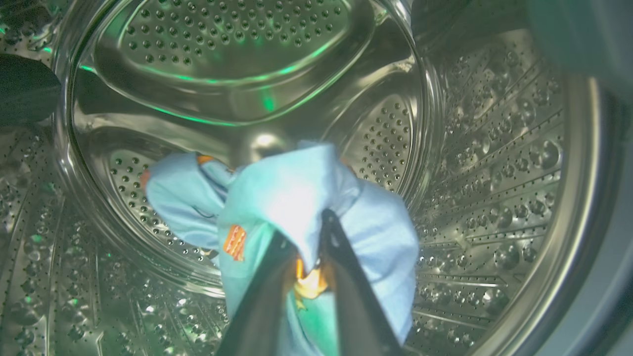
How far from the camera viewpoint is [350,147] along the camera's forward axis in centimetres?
36.0

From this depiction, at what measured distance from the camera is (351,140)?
358mm
